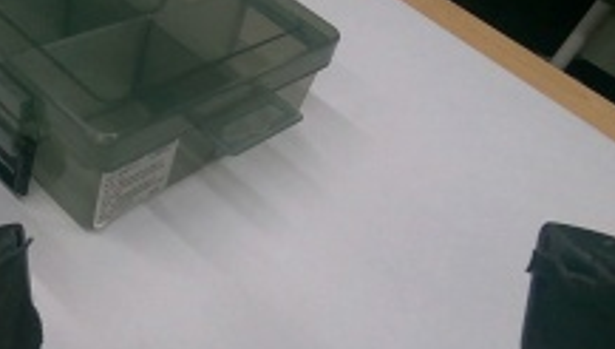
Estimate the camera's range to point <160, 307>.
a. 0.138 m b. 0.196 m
b. 0.196 m

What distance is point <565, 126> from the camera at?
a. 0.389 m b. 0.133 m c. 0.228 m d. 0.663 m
a. 0.389 m

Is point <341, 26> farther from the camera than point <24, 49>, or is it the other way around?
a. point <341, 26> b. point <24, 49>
a. point <341, 26>

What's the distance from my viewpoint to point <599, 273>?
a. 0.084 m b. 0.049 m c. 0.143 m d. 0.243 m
a. 0.084 m

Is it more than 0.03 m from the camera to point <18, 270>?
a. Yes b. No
a. Yes

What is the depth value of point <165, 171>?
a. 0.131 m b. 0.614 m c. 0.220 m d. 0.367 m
c. 0.220 m

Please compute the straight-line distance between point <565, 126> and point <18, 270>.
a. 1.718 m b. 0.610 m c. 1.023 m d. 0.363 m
d. 0.363 m

